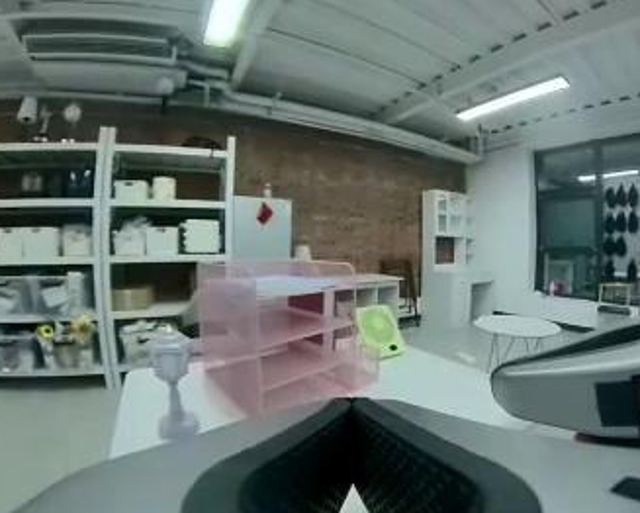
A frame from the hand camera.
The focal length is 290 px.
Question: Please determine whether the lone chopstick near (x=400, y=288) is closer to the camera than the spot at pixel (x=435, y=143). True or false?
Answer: Not in this picture

